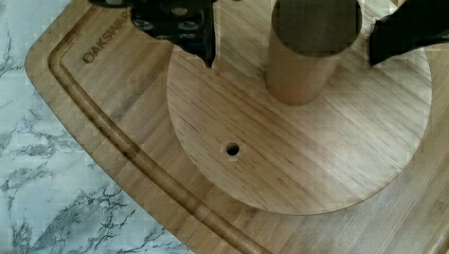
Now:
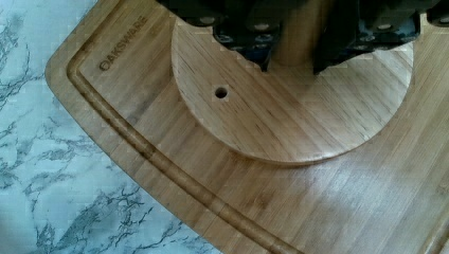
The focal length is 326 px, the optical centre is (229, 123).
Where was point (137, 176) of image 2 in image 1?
[119, 177]
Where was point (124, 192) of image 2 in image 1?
[106, 192]
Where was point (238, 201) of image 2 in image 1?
[225, 208]
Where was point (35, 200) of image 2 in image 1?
[12, 197]
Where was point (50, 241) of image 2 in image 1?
[27, 241]
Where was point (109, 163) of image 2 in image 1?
[91, 161]
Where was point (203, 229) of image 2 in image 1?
[187, 237]
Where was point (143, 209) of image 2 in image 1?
[125, 211]
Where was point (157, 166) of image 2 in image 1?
[140, 168]
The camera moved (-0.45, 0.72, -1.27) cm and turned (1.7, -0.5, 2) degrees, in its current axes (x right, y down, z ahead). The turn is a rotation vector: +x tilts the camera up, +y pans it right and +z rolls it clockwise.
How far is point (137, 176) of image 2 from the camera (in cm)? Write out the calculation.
In image 1: (119, 177)
Lens distortion: small
Corrected for the turn = (119, 177) rotated by (-1.7, 0.5, -2) degrees = (124, 191)
Parallax in y = 191 − 176 = 15 px
Pixels from centre = 191 − 123 = 68 px
Depth = (focal length × move down − pixels from centre × move ahead) ÷ parallax = (326 × 0.72 − 68 × (-1.27)) ÷ 15 = (234.72 − (-86.36)) ÷ 15 = 321.08 ÷ 15 = 21.4 cm
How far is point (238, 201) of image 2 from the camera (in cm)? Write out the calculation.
In image 1: (225, 208)
Lens distortion: small
Corrected for the turn = (225, 208) rotated by (-1.7, 0.5, -2) degrees = (231, 218)
Parallax in y = 218 − 201 = 17 px
Pixels from centre = 218 − 123 = 95 px
Depth = (focal length × move down − pixels from centre × move ahead) ÷ parallax = (326 × 0.72 − 95 × (-1.27)) ÷ 17 = (234.72 − (-120.65)) ÷ 17 = 355.37 ÷ 17 = 20.9 cm
